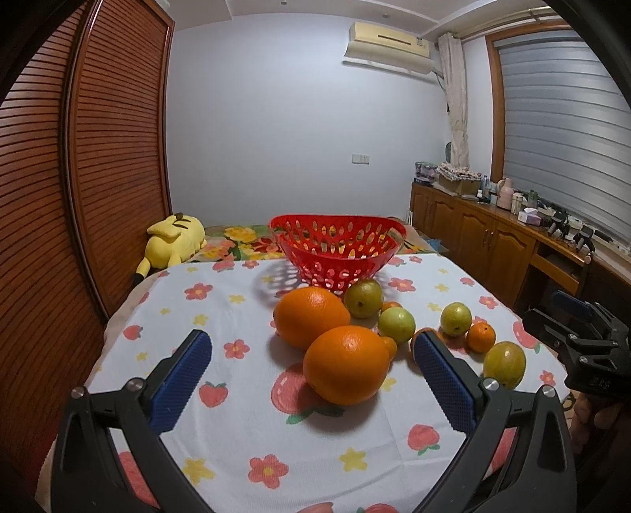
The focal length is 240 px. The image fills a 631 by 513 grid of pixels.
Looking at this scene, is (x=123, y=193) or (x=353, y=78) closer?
(x=123, y=193)

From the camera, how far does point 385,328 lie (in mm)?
282

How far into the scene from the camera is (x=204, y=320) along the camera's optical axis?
0.331 m

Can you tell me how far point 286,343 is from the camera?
11.87 inches

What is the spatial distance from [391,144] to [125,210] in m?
2.247

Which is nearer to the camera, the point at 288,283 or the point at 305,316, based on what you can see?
the point at 305,316

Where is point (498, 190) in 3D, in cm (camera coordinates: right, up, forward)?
(142.3, 54.7, 140.4)

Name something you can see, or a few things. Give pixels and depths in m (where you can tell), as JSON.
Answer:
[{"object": "red perforated basket", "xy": [337, 245], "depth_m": 0.532}, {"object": "table", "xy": [245, 426], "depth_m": 0.188}, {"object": "yellow plush toy", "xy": [174, 241], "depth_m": 0.924}, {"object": "slatted wooden wardrobe", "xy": [79, 178]}, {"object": "yellow-green mango", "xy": [505, 364], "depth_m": 0.187}]

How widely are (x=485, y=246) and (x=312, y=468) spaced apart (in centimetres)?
172.9

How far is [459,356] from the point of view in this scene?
26.7 centimetres

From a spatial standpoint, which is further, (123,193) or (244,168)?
(244,168)

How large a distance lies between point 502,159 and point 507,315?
1.953m

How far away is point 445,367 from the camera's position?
7.6 cm

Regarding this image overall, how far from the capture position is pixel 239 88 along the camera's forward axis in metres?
1.668

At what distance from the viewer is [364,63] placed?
169.4 centimetres

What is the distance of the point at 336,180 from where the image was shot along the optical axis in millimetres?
2207

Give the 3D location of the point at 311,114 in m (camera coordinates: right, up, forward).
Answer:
(-0.022, 1.324, 1.888)

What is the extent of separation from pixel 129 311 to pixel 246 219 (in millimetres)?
1712
